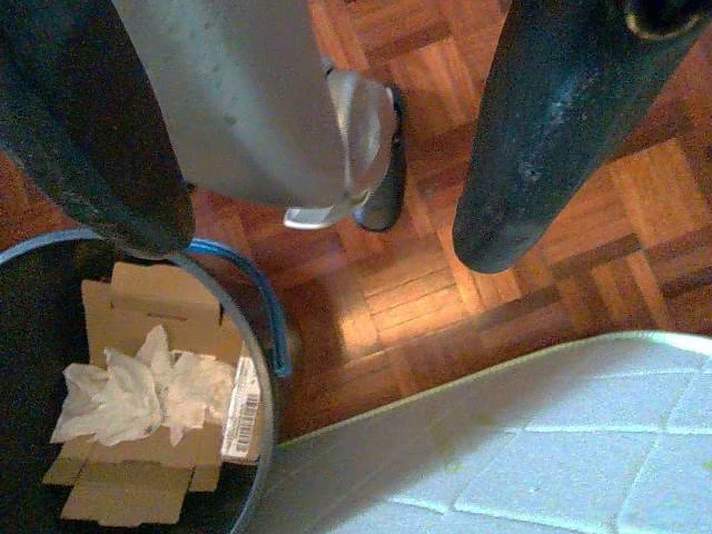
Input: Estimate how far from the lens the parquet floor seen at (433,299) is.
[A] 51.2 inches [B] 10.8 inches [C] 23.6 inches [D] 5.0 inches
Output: C
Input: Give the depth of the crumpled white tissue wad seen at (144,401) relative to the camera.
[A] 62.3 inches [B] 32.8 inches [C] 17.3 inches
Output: C
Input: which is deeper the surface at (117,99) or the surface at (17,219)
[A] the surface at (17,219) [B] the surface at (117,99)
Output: A
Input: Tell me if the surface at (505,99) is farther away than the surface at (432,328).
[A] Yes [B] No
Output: B
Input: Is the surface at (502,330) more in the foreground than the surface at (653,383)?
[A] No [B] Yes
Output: A
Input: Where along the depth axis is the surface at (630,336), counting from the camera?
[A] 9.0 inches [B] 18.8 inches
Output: B
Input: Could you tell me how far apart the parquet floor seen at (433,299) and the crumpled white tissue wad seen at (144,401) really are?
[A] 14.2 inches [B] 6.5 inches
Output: A
